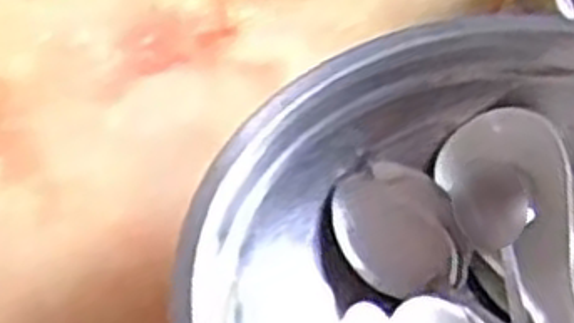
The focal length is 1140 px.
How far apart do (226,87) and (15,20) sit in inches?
4.66

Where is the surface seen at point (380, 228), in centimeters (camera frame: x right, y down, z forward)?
(3.8, 2.7, 45.8)

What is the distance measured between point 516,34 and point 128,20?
205 millimetres

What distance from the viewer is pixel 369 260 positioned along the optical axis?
0.45 m

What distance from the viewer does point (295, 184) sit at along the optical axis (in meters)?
0.45

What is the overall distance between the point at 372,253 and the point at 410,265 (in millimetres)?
16

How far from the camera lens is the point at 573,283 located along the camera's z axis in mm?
430

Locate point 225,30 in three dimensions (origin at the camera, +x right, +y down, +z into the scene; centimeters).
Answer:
(-3.0, -6.5, 57.5)

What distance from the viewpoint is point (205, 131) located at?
52.6cm

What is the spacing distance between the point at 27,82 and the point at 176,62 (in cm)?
7.0

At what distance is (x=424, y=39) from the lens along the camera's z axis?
474mm

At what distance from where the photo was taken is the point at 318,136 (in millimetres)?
458

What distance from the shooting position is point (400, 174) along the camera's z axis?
466 mm

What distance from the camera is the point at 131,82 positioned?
21.94 inches

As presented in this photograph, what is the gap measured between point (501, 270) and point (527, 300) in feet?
0.07

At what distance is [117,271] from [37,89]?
122 mm

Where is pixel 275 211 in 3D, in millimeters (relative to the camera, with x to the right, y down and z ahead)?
(-4, 19, 445)

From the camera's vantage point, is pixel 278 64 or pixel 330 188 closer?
pixel 330 188

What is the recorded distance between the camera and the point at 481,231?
1.510 ft
